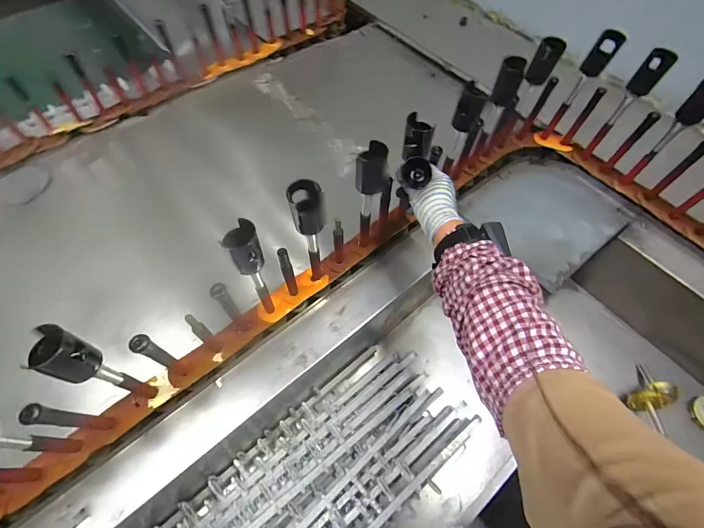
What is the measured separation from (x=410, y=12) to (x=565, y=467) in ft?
4.032

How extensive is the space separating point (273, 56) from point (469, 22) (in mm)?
594

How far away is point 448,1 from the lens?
3.551ft

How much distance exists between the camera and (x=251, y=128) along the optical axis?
104.5cm

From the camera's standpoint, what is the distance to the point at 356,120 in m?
1.009

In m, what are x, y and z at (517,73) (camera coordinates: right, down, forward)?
(0.261, -0.301, 0.549)

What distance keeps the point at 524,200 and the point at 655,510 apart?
0.604 m

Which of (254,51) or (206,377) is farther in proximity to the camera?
(254,51)

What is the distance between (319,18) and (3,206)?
0.878 metres

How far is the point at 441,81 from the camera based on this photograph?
0.920 m

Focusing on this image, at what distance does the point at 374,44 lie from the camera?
0.997 m

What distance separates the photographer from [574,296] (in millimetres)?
811

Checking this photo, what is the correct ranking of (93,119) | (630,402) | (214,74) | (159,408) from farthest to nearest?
(214,74) > (93,119) > (630,402) > (159,408)

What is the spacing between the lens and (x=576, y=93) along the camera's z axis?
0.677 meters

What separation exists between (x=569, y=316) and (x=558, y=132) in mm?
419

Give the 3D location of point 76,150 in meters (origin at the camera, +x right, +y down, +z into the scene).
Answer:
(-0.606, -0.249, 0.765)

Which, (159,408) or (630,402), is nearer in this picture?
(159,408)

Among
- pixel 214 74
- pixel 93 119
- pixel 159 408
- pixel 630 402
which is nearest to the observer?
pixel 159 408

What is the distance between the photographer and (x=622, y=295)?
809mm

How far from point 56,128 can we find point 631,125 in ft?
3.828

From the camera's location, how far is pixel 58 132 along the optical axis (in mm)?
755

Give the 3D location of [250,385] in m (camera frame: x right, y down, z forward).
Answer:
(-0.167, 0.200, 0.570)

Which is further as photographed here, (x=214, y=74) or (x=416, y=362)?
(x=214, y=74)
